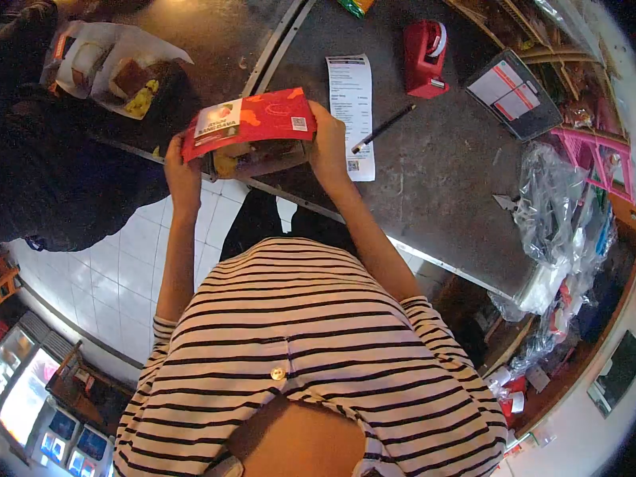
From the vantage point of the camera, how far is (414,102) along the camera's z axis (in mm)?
408

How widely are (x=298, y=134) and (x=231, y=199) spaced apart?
1.000 m

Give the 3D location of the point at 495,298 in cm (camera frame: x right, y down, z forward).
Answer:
(76.3, 25.6, 82.2)

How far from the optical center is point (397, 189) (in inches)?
18.55

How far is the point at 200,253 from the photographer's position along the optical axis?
130.0 centimetres

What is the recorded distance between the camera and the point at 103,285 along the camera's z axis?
4.244 feet

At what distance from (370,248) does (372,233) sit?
2.1cm

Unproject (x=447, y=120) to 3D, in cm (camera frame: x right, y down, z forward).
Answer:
(28.1, -25.1, 43.0)

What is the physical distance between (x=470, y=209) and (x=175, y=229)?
614 mm

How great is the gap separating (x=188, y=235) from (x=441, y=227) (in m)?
0.513

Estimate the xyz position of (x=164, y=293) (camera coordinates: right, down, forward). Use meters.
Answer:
(-0.212, 0.076, 0.286)

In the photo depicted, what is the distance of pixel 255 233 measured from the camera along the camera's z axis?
0.617 metres

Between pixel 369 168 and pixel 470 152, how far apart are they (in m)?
0.268

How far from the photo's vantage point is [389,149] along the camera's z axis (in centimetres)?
43.8

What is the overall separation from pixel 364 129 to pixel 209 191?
999 millimetres

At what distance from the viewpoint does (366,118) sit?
1.343ft

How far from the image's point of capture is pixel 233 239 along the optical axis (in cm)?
54.9

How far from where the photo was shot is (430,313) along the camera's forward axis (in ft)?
0.953
